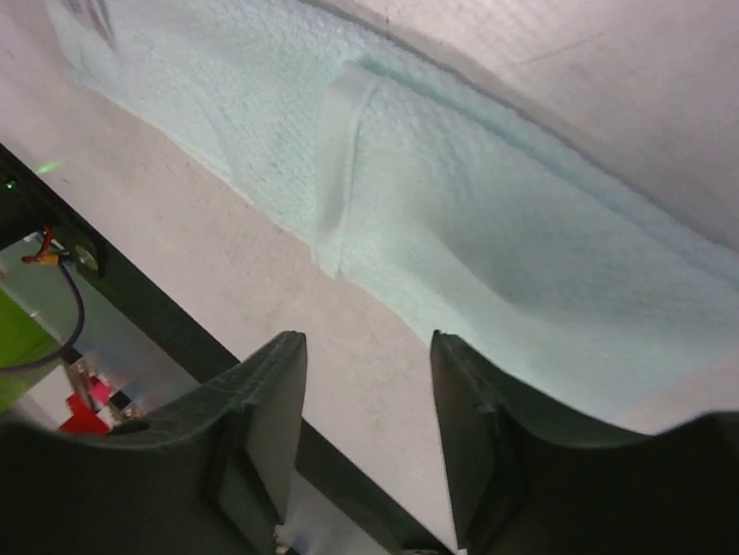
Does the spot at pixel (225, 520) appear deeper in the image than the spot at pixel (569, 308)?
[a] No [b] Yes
[a]
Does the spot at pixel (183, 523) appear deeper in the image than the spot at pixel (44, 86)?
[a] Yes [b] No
[b]
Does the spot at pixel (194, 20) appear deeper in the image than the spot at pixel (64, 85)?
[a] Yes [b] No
[b]
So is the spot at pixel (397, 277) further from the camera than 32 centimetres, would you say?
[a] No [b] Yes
[a]
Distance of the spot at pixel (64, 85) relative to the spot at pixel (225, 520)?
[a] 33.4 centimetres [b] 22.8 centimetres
[a]
